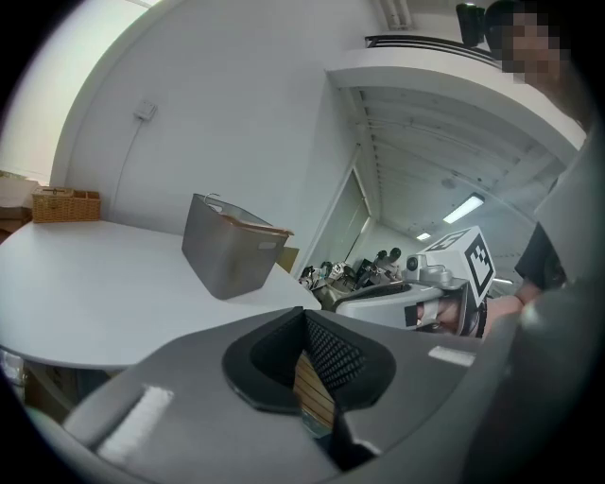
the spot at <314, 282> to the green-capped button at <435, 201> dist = Can't see any green-capped button
nearer of the spot at <330, 127> and the spot at <323, 226> = The spot at <330, 127>
measured depth of the spot at <232, 280> = 38.4 cm
